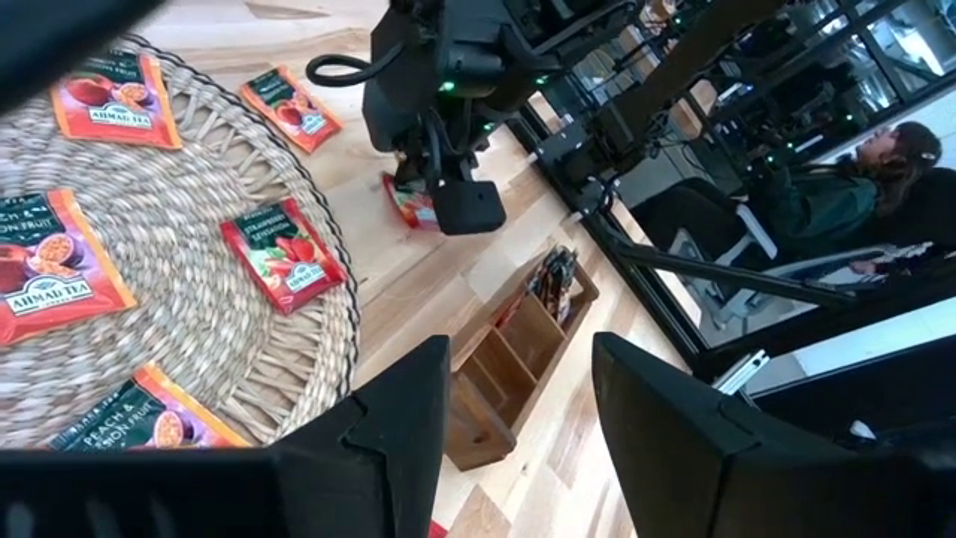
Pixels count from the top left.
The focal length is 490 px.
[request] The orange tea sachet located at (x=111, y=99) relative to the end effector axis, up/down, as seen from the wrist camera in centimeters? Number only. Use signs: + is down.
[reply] -5.6
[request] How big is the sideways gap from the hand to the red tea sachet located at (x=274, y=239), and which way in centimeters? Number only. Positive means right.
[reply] -15.8
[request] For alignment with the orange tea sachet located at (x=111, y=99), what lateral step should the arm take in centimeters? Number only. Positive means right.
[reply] -24.9
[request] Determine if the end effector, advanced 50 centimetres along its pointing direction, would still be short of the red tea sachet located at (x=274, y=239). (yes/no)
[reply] No.
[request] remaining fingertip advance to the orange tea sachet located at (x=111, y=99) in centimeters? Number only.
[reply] 23.1
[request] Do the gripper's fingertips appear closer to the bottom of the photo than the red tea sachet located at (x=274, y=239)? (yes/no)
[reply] Yes.
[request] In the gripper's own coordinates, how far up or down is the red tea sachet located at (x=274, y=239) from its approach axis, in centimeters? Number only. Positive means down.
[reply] 3.9
